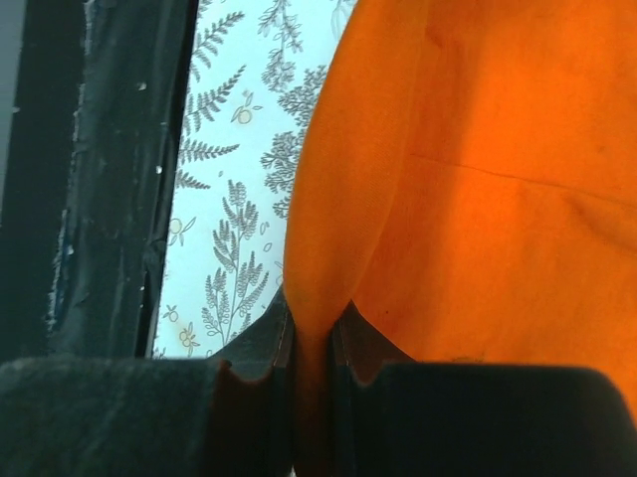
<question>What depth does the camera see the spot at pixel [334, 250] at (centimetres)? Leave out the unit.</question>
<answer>11.1</answer>
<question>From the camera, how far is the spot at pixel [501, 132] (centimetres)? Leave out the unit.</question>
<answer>17.6</answer>
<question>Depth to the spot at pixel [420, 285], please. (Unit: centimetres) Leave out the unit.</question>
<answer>18.1</answer>
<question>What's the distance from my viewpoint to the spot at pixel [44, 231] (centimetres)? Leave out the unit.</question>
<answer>24.9</answer>
